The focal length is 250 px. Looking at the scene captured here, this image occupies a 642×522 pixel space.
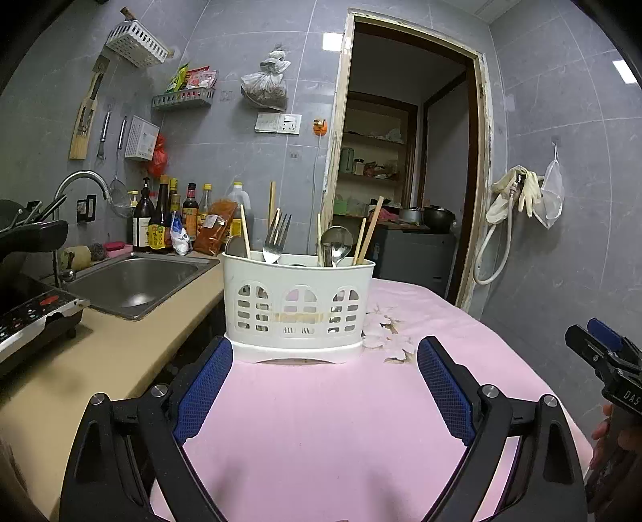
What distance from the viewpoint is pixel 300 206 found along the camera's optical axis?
899mm

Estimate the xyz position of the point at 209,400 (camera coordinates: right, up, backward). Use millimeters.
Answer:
(-45, -52, -82)

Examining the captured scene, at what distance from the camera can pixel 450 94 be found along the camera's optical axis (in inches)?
51.28

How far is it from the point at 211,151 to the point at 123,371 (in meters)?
0.88

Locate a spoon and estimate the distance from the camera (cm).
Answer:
[336, 244], 31.8 cm

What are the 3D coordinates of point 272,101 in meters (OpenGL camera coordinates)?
(-0.184, 0.619, -0.735)

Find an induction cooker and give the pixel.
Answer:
(32, 317)

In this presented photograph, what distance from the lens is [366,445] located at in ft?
0.56

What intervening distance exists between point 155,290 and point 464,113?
1.91 m

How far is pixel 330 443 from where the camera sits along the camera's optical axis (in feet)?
0.57

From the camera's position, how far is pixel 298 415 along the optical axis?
0.20m

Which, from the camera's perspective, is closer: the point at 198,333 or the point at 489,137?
the point at 198,333

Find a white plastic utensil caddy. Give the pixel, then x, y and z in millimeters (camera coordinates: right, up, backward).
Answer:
[298, 309], at (-27, -43, -272)

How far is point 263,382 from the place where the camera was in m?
0.25

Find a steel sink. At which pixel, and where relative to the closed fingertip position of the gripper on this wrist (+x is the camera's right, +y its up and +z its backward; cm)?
(136, 281), offset (-59.6, 0.1, -49.4)

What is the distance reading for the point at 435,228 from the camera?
139.7 centimetres

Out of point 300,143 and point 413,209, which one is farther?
point 413,209

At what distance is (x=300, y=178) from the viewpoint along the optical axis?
872 mm

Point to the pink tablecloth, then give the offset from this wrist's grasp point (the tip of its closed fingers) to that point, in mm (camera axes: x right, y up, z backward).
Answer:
(321, 422), offset (-1, -105, -67)

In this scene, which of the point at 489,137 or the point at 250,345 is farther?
the point at 489,137

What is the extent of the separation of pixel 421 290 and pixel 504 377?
40.6 centimetres

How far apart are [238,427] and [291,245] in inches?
31.26
